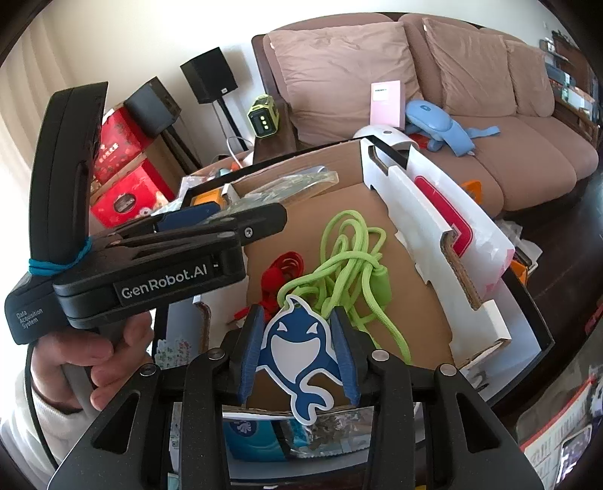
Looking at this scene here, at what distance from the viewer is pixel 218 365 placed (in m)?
0.07

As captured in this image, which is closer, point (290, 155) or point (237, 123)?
point (290, 155)

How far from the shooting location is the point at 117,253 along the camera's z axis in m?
0.08

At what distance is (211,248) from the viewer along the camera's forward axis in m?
0.08

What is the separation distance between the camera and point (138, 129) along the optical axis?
672mm

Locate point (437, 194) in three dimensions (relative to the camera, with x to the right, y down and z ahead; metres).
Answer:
(0.135, -0.053, 0.188)

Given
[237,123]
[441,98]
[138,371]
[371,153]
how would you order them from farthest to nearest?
[237,123], [441,98], [371,153], [138,371]

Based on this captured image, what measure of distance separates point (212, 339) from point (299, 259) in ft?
0.31

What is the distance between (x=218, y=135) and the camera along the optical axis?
1.01 m

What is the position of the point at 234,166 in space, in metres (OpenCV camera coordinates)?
(-0.225, -0.312, 0.801)

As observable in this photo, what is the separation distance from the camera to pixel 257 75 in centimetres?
85.6

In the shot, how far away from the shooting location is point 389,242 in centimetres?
21.1

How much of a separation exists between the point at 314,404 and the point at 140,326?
107 mm

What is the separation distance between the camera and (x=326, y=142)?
0.74 metres

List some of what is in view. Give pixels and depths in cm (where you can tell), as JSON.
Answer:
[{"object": "pink box", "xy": [386, 104], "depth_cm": 60.3}, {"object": "case", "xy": [298, 185], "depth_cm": 15.9}, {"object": "brown sofa", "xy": [485, 122]}, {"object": "red strap", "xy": [283, 271], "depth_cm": 19.5}, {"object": "tangled lime-green cord", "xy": [354, 264]}]

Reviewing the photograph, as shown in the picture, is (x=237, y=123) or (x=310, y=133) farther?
(x=237, y=123)

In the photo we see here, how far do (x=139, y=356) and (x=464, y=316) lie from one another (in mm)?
199

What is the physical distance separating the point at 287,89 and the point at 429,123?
51.2cm
